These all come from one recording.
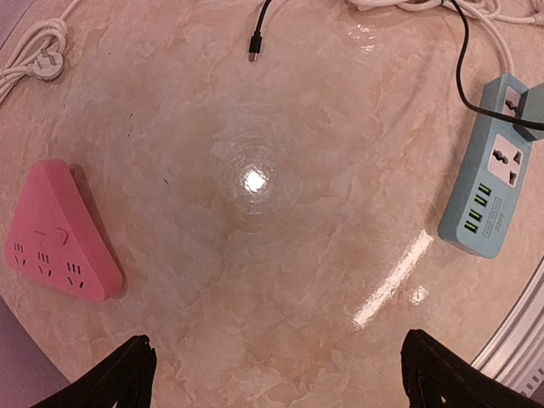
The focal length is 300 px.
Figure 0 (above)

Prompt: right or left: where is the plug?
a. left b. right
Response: a

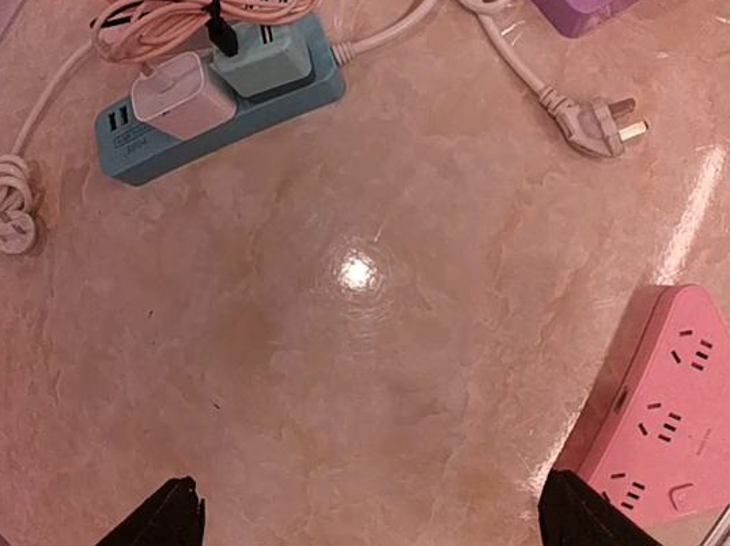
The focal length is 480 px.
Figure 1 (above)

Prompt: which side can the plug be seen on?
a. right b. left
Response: a

